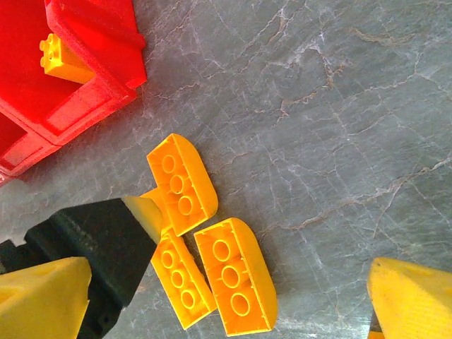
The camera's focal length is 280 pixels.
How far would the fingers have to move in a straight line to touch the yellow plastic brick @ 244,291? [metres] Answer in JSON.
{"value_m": 0.076}
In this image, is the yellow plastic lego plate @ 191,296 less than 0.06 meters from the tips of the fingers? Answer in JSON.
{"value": false}
